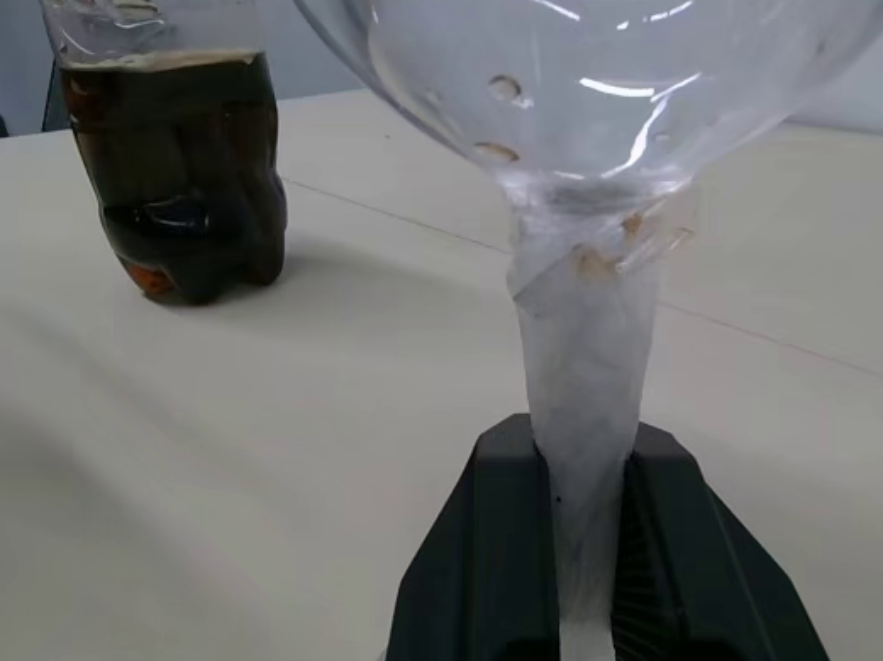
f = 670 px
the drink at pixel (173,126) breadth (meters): 0.061
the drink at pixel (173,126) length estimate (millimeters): 89
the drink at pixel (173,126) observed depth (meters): 0.220
